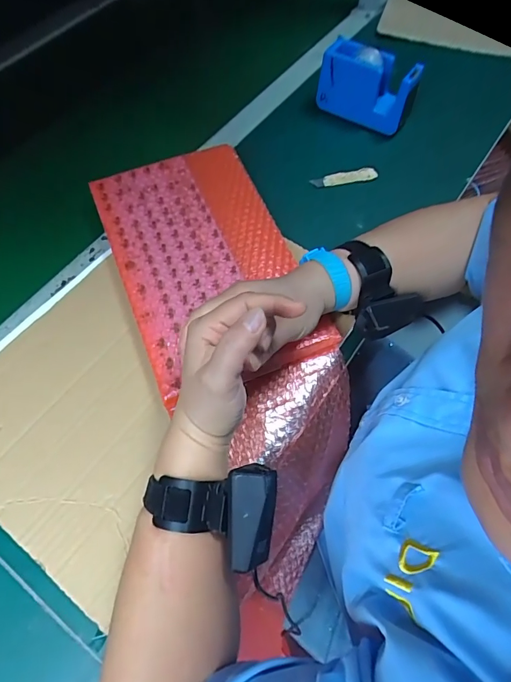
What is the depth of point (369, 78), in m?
0.558
